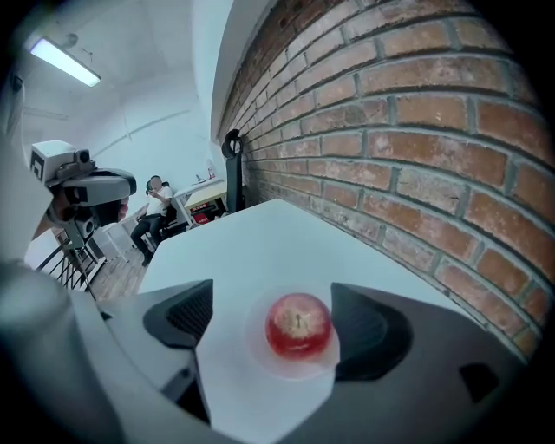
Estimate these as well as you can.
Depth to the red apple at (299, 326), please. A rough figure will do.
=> 0.11 m
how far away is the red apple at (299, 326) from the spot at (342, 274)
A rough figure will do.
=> 0.16 m
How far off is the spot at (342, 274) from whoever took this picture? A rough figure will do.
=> 0.23 m
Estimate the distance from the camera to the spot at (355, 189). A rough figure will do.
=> 0.26 m
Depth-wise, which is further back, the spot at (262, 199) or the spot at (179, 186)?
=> the spot at (179, 186)
